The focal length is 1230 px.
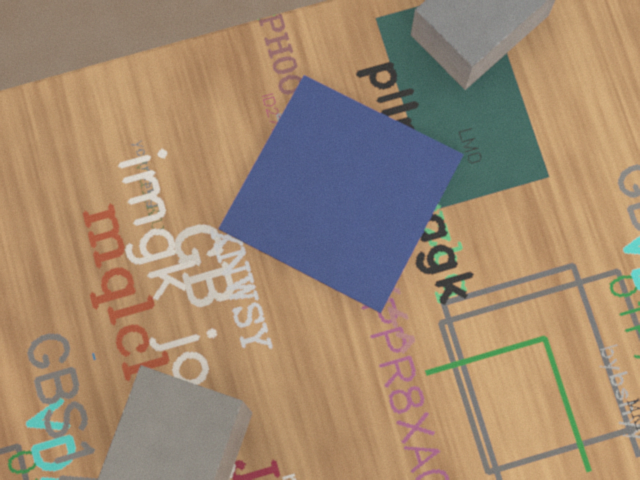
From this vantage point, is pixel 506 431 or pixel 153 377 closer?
pixel 153 377

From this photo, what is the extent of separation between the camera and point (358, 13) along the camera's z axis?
54.8 cm

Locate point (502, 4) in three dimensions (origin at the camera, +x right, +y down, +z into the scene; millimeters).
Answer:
(77, -99, 517)

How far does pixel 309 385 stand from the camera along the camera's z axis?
51.3 centimetres

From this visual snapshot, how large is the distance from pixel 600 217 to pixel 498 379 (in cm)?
8.3

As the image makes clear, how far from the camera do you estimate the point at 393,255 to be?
20.57 inches

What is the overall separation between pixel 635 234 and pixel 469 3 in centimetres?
12.1

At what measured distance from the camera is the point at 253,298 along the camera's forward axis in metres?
0.52

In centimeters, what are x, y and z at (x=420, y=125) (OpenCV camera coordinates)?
(4.4, -5.0, 53.7)

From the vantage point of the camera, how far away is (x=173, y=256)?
526 millimetres

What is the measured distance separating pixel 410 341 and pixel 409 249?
3.9 centimetres

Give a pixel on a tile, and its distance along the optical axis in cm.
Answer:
(341, 193), 52.8 cm

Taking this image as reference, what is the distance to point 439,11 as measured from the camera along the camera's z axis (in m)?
0.52

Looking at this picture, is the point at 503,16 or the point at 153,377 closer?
the point at 153,377

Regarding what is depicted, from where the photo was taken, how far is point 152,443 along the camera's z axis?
1.474 feet

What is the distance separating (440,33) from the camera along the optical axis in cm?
51.5

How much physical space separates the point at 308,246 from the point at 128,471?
0.13m
